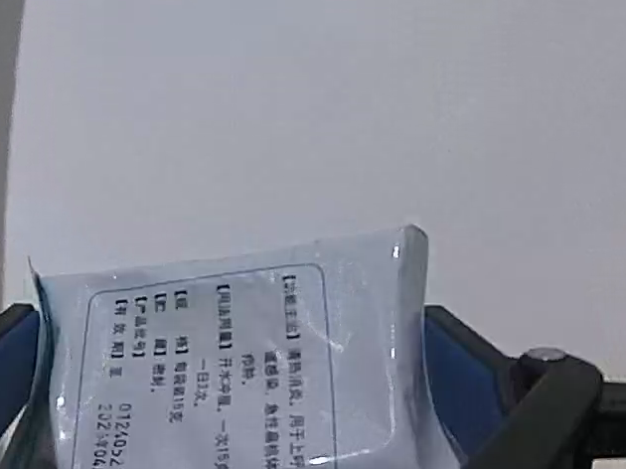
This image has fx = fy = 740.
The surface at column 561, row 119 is 0 mm above the work surface.
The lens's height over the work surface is 214 mm.
